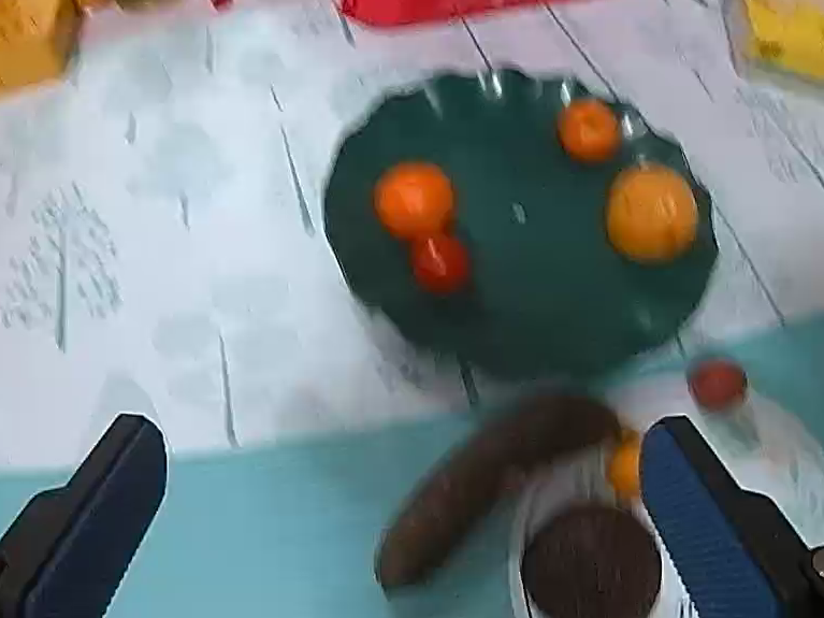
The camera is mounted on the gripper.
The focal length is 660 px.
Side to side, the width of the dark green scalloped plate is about 24.1 cm.
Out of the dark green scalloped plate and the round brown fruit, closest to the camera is the round brown fruit.
